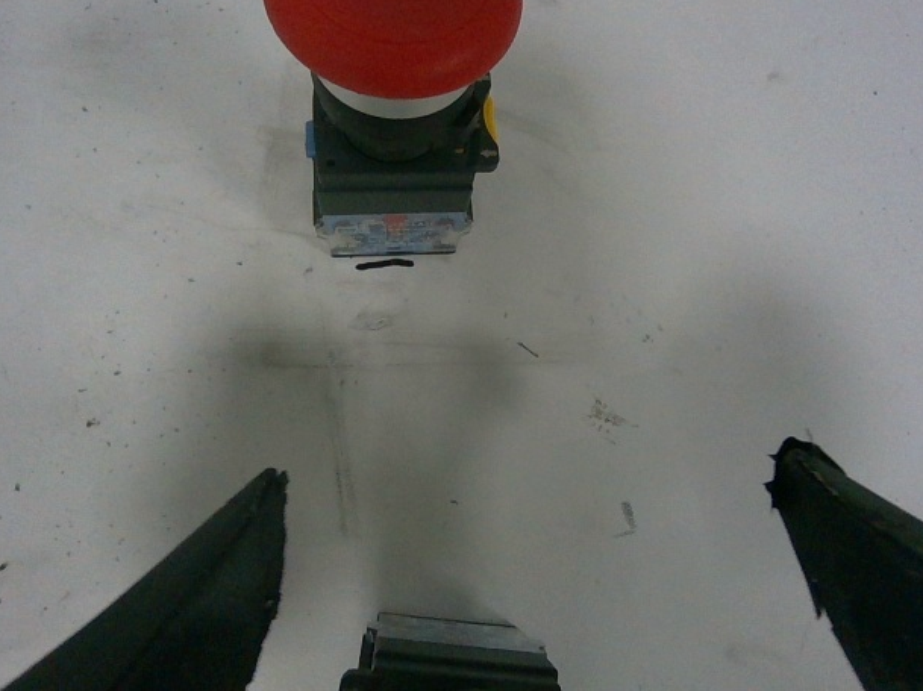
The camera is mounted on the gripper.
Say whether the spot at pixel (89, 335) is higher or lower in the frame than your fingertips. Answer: The spot at pixel (89, 335) is higher in the frame.
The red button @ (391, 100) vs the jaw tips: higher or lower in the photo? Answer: The red button @ (391, 100) is higher in the photo.
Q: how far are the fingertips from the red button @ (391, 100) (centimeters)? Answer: Right now, the red button @ (391, 100) is 6.2 cm from the gripper tips.
